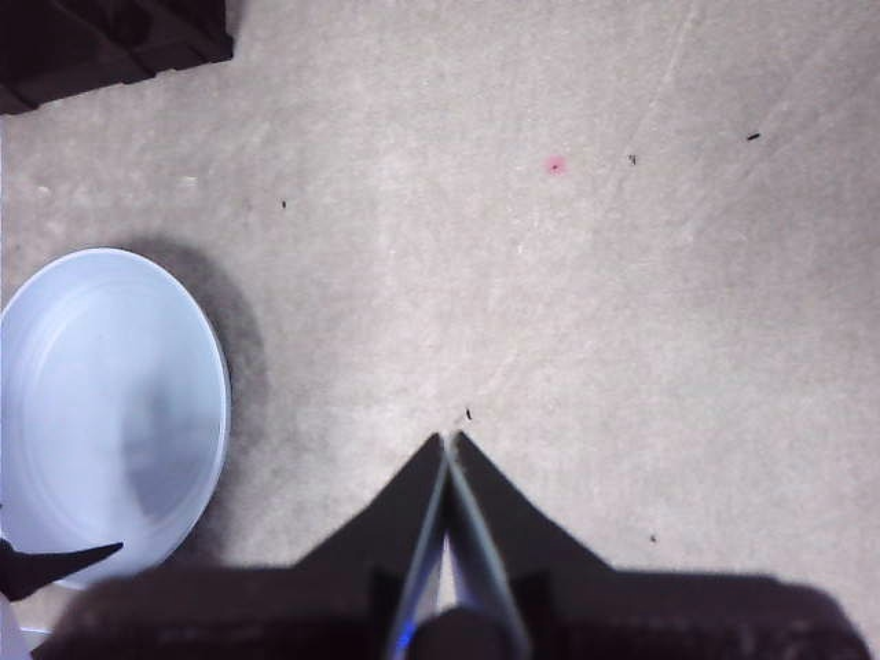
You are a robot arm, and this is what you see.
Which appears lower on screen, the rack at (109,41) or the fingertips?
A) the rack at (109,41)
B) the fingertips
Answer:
B
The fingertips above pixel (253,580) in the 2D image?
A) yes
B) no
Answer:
A
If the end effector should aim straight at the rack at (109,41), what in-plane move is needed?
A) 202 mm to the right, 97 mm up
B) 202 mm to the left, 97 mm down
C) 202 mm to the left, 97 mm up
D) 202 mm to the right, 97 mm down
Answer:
C
